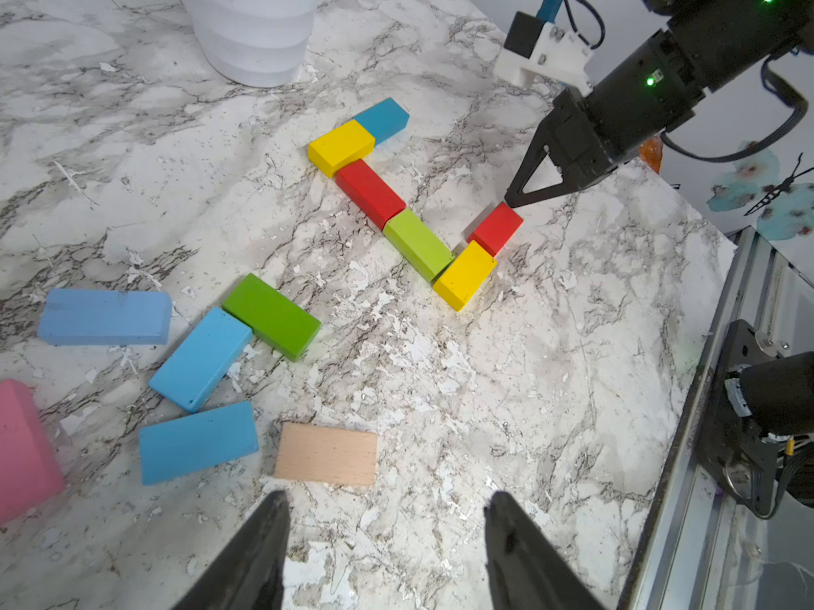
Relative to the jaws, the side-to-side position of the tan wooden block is 36 mm to the left.
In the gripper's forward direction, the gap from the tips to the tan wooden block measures 87 mm.
